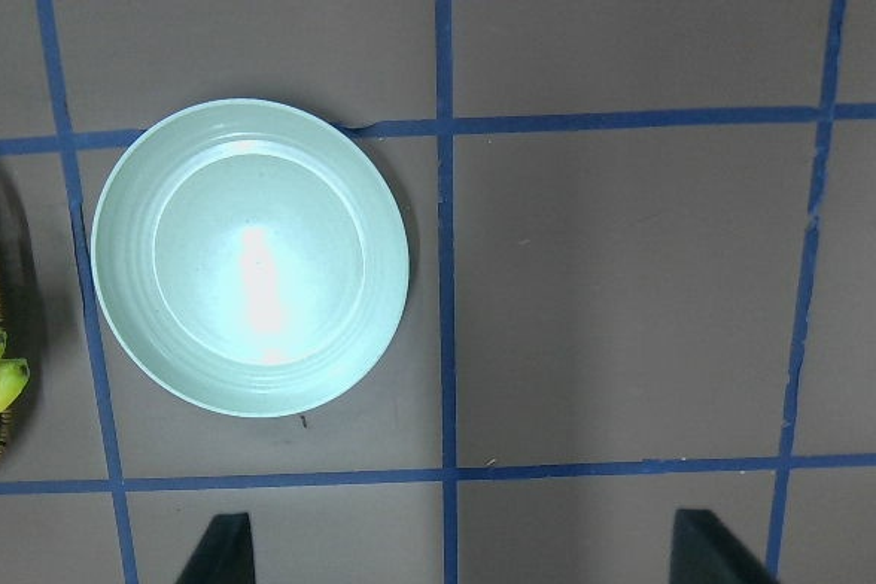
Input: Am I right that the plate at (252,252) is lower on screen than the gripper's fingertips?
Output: No.
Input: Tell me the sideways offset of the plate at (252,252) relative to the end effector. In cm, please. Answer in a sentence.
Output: The off-center distance of the plate at (252,252) from the gripper centerline is 12.0 cm left.
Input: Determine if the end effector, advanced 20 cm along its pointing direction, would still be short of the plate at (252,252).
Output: yes
